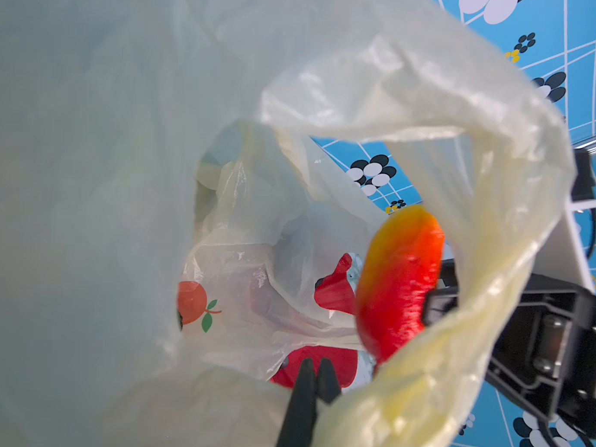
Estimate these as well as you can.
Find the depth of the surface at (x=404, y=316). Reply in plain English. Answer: The surface at (x=404, y=316) sits about 11.9 cm away.
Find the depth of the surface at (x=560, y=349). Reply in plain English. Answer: The surface at (x=560, y=349) sits about 14.6 cm away.
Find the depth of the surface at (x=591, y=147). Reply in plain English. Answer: The surface at (x=591, y=147) sits about 71.4 cm away.
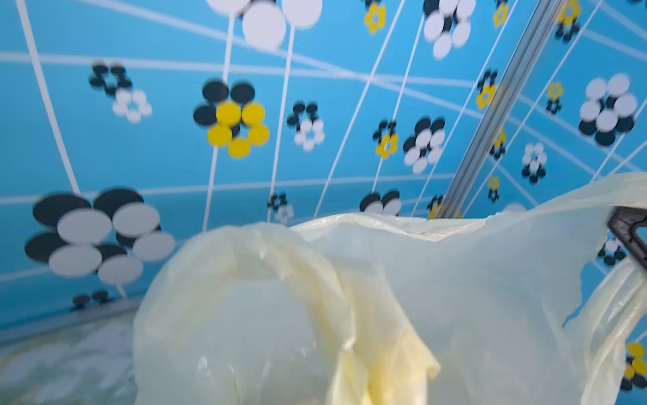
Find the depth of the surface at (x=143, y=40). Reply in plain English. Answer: The surface at (x=143, y=40) sits about 42.1 cm away.
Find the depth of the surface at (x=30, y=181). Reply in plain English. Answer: The surface at (x=30, y=181) sits about 46.3 cm away.
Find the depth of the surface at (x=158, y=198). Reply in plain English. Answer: The surface at (x=158, y=198) sits about 54.2 cm away.
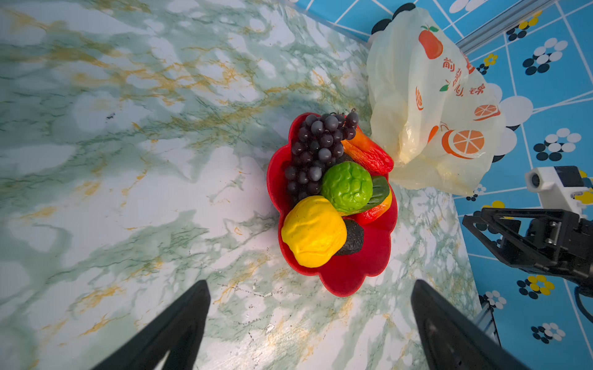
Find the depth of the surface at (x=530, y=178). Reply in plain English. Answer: The surface at (x=530, y=178) sits about 31.7 cm away.
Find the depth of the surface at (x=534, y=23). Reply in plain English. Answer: The surface at (x=534, y=23) sits about 53.8 cm away.
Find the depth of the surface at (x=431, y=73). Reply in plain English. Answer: The surface at (x=431, y=73) sits about 38.8 cm away.
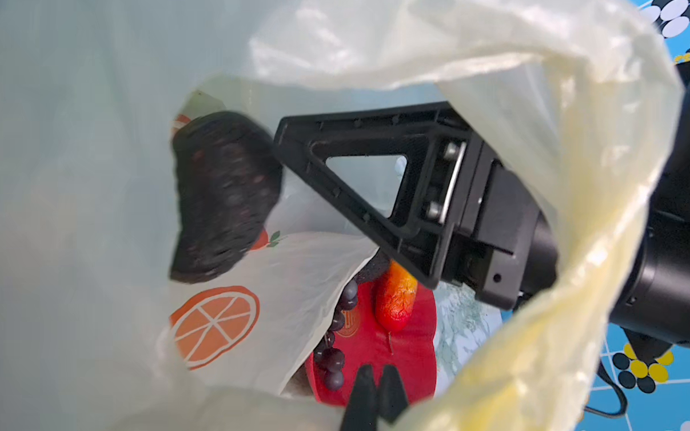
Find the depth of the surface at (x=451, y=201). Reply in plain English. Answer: The surface at (x=451, y=201) sits about 13.7 cm away.
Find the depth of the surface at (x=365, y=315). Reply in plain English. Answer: The surface at (x=365, y=315) sits about 47.7 cm away.
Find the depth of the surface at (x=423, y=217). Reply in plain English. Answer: The surface at (x=423, y=217) sits about 14.3 cm away.
